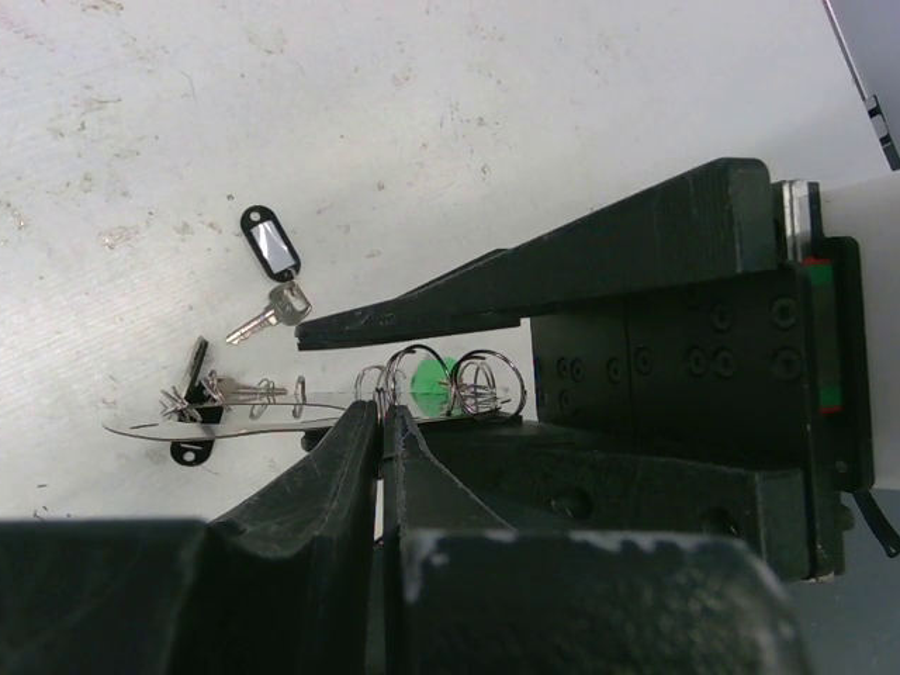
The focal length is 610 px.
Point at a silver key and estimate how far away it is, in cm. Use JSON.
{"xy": [288, 308], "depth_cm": 36.3}
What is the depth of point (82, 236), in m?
0.33
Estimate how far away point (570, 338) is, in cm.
17.7
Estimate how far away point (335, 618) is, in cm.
7.2
